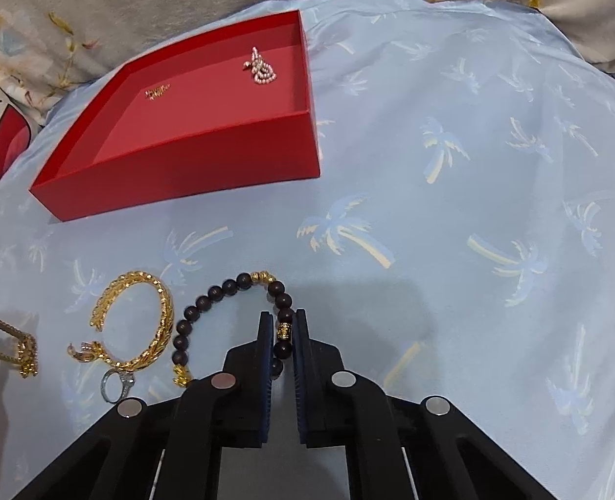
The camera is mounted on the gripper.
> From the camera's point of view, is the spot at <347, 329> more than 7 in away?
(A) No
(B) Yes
A
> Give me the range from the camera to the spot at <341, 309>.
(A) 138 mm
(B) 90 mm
A
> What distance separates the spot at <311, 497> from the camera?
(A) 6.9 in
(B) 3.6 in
B
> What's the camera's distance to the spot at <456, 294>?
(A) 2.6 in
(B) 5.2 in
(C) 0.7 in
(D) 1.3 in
B
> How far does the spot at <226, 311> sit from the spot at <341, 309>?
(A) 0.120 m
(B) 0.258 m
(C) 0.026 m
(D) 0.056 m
D
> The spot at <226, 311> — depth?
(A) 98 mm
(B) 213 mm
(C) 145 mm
C
